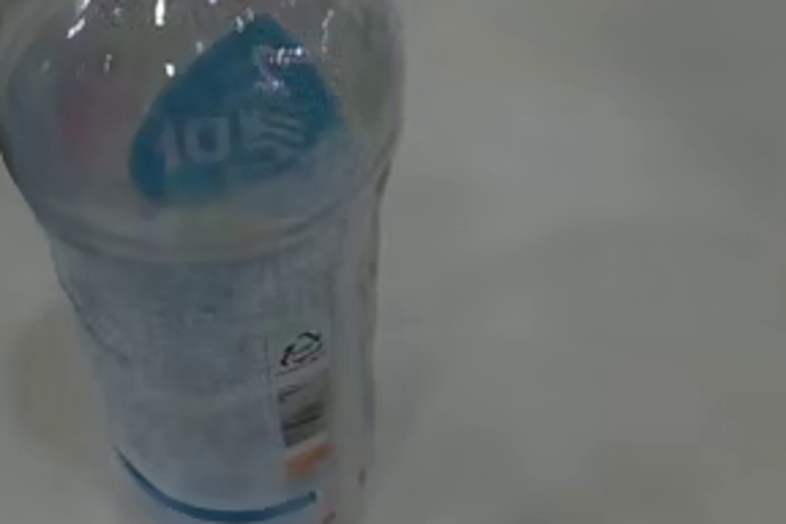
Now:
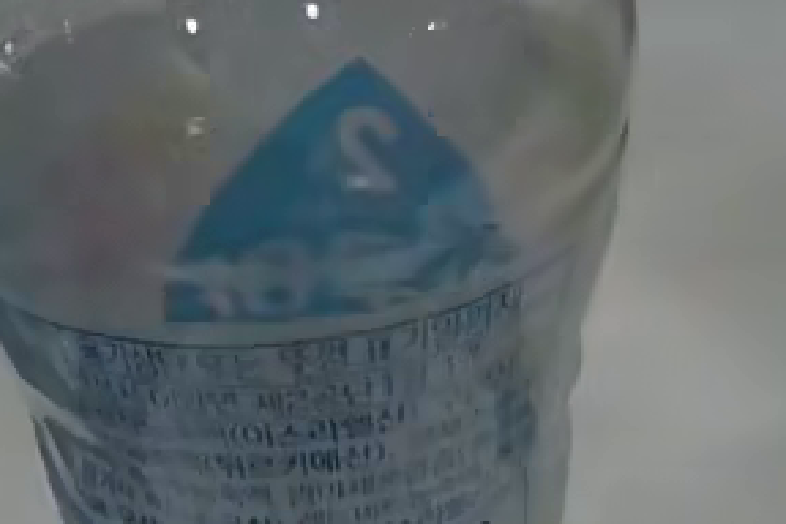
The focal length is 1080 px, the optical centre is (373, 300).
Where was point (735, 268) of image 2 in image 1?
[603, 68]
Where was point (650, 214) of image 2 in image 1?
[545, 9]
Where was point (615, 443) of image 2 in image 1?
[473, 213]
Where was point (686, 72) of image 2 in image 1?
out of view
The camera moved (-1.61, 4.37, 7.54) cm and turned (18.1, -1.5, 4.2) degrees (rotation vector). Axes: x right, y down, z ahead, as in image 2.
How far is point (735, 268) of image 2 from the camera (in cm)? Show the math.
In image 1: (603, 68)
Lens distortion: small
Corrected for the turn = (603, 68) rotated by (-18.1, 1.5, -4.2) degrees = (623, 395)
Parallax in y = 395 − 268 = 127 px
Pixels from centre = 395 − 300 = 95 px
Depth = (focal length × move down − pixels from centre × move ahead) ÷ parallax = (1080 × 4.37 − 95 × 7.54) ÷ 127 = (4719.6 − 716.3) ÷ 127 = 4003.3 ÷ 127 = 31.5 cm
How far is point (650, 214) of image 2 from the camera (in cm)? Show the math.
In image 1: (545, 9)
Lens distortion: small
Corrected for the turn = (545, 9) rotated by (-18.1, 1.5, -4.2) degrees = (559, 344)
Parallax in y = 344 − 214 = 130 px
Pixels from centre = 344 − 300 = 44 px
Depth = (focal length × move down − pixels from centre × move ahead) ÷ parallax = (1080 × 4.37 − 44 × 7.54) ÷ 130 = (4719.6 − 331.76) ÷ 130 = 4387.84 ÷ 130 = 33.8 cm
